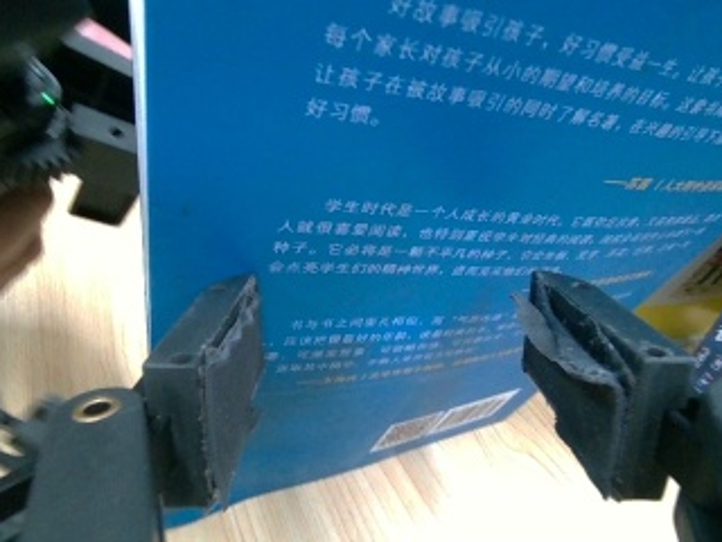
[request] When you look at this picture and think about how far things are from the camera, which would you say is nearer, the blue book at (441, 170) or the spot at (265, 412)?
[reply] blue book at (441, 170)
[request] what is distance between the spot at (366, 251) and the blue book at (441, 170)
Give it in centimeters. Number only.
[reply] 2.5
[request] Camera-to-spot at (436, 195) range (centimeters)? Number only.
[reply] 10.8
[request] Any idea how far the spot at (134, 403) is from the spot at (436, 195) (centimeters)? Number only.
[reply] 7.3
